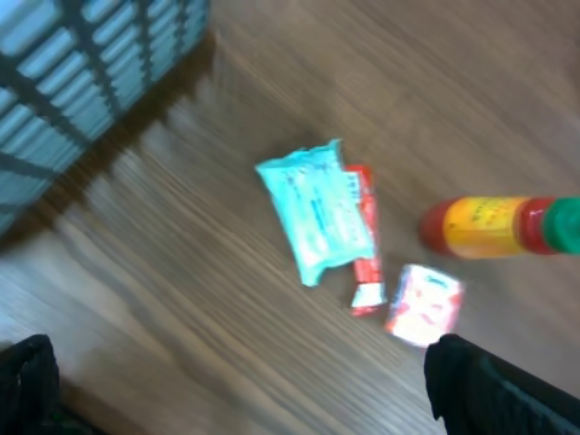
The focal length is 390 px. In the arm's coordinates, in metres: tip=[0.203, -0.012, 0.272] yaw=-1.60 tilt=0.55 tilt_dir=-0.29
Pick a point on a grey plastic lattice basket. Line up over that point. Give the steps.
Grey plastic lattice basket: at (0, 79)
Spot straight below the gripper: (198, 273)
Error right in the image: about -0.088 m
Error up in the image: about 0.090 m
Image right, in the arm's axes = (cos(yaw), sin(yaw)) = (cos(-1.60), sin(-1.60)) = (-0.029, -1.000)
Image up, in the arm's axes = (-sin(yaw), cos(yaw)) = (1.000, -0.029)
Move = error right * image right + error up * image up = -0.088 * (-0.029, -1.000) + 0.090 * (1.000, -0.029) = (0.093, 0.085) m
New position = tip + move = (0.203, -0.012) + (0.093, 0.085) = (0.296, 0.073) m
Length of the move = sqrt(0.093^2 + 0.085^2) = 0.126 m
Already lined up (within 0.02 m)? 0.126 >= 0.02, so no
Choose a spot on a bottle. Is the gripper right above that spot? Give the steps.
Bottle: at (476, 227)
Spot straight below the gripper: (198, 273)
Error right in the image: about 0.232 m
Error up in the image: about 0.045 m
Image right, in the arm's axes = (cos(yaw), sin(yaw)) = (cos(-1.60), sin(-1.60)) = (-0.029, -1.000)
Image up, in the arm's axes = (-sin(yaw), cos(yaw)) = (1.000, -0.029)
Move = error right * image right + error up * image up = 0.232 * (-0.029, -1.000) + 0.045 * (1.000, -0.029) = (0.038, -0.233) m
New position = tip + move = (0.203, -0.012) + (0.038, -0.233) = (0.241, -0.245) m
Length of the move = sqrt(0.038^2 + (-0.233)^2) = 0.236 m
Lined up (within 0.02 m)? 0.236 >= 0.02, so no
